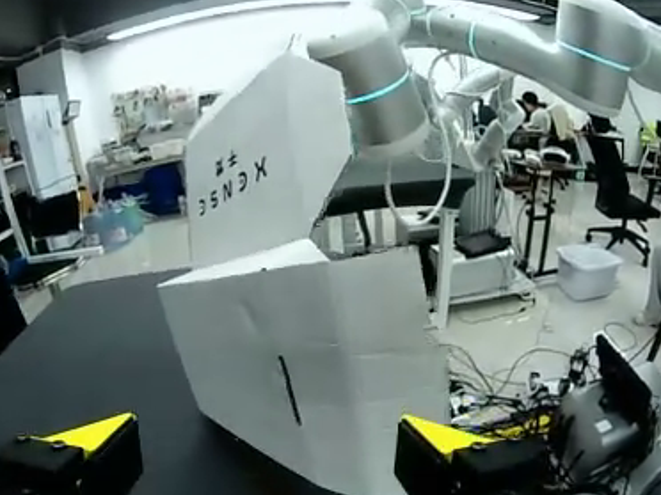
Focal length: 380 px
<question>Which of the surface at (231,288) and the surface at (116,313) is the camera farther from?</question>
<answer>the surface at (116,313)</answer>
<question>Can you estimate how far the surface at (526,196) is from the surface at (71,105)?</question>
<answer>~5.24 m</answer>
<question>i need the depth for the surface at (71,105)</question>
<answer>~3.29 m</answer>
